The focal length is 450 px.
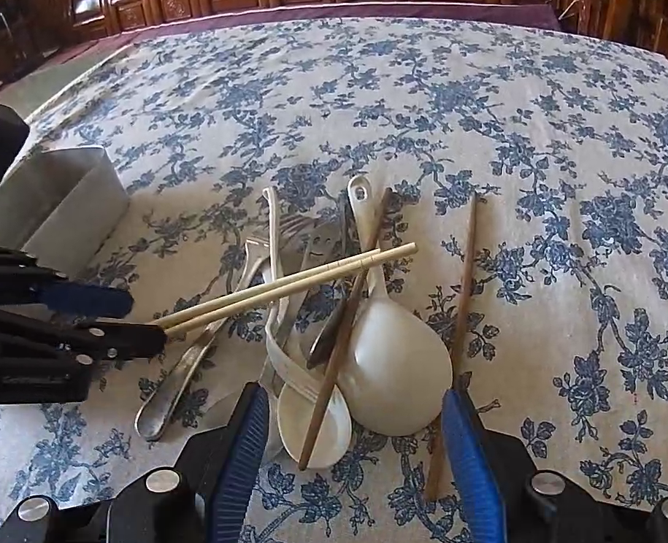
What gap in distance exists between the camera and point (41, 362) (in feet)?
0.465

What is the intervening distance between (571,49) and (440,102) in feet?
0.925

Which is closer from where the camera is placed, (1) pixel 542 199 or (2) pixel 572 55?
(1) pixel 542 199

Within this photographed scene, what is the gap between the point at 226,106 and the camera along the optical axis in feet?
1.500

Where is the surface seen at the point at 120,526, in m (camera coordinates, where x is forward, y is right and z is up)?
(0.062, -0.037, -0.043)

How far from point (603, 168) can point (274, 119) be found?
0.977 ft

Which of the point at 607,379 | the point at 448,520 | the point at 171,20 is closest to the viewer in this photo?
the point at 448,520

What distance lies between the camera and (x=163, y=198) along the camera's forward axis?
352 mm

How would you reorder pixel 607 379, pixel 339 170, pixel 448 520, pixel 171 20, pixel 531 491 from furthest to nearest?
1. pixel 171 20
2. pixel 339 170
3. pixel 607 379
4. pixel 448 520
5. pixel 531 491

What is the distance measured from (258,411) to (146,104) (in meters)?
0.515

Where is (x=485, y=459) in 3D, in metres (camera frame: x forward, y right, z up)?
(0.084, 0.031, -0.039)

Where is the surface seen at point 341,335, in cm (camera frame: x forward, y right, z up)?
(21.0, 0.3, -3.0)

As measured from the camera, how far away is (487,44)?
0.519 metres

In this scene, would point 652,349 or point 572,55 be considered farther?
point 572,55

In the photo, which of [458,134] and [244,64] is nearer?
[458,134]

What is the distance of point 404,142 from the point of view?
1.180 ft

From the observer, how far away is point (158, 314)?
265 mm

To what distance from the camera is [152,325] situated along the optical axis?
23.1 centimetres

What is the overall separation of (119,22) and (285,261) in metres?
1.728

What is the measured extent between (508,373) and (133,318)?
0.223 meters

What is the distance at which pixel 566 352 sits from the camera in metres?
0.209

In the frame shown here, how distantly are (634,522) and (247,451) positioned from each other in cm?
8.7

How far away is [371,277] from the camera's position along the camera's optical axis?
0.817 ft
